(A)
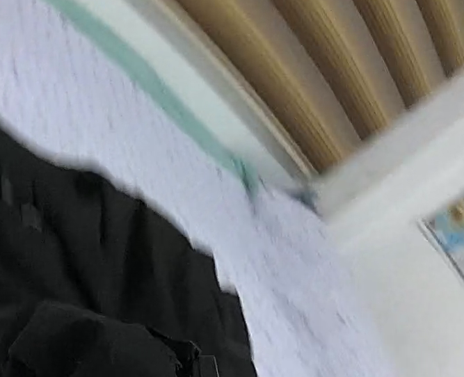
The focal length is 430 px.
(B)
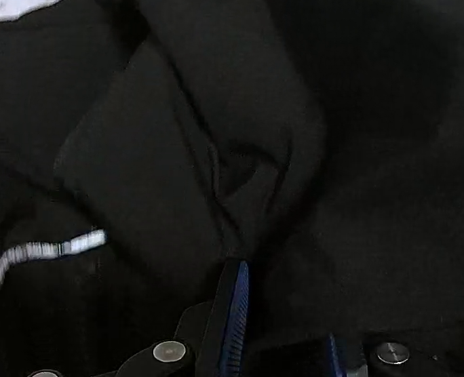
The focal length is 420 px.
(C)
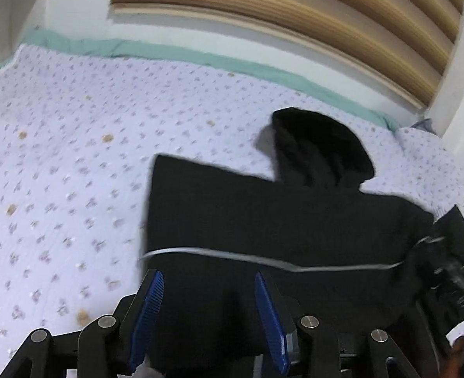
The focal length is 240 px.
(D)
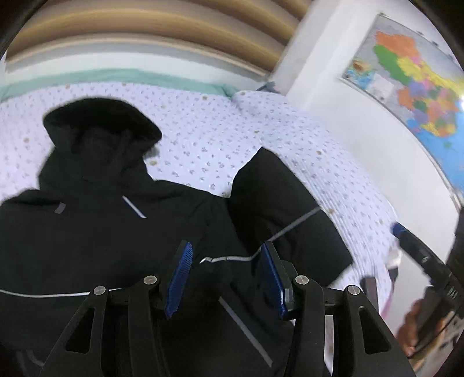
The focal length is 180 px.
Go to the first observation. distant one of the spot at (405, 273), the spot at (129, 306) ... The spot at (405, 273)
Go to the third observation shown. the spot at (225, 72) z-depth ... 2 feet
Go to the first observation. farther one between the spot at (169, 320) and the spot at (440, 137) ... The spot at (440, 137)
